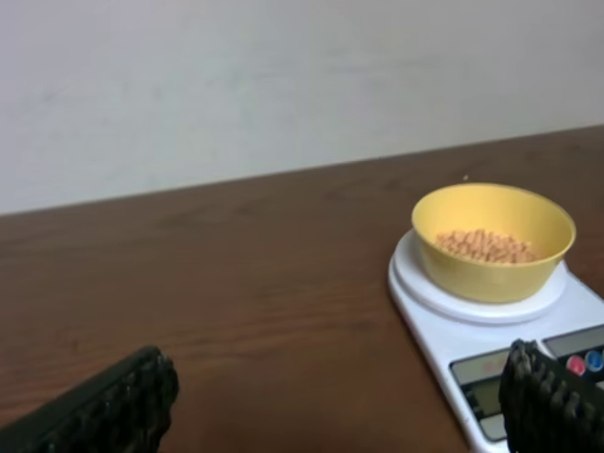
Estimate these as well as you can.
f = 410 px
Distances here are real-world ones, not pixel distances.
distance from the spot at x=471, y=310 to the spot at x=410, y=379 is roughly 2.6 inches
The estimated depth of the spot at x=410, y=379 from the camera is 11.3 inches.
The spot at x=471, y=310 lies at roughly 11.4 inches from the camera.
The camera's distance to the spot at x=279, y=113 comes out to 23.4 inches.
The picture puts the spot at x=356, y=424 at a depth of 10.3 inches.
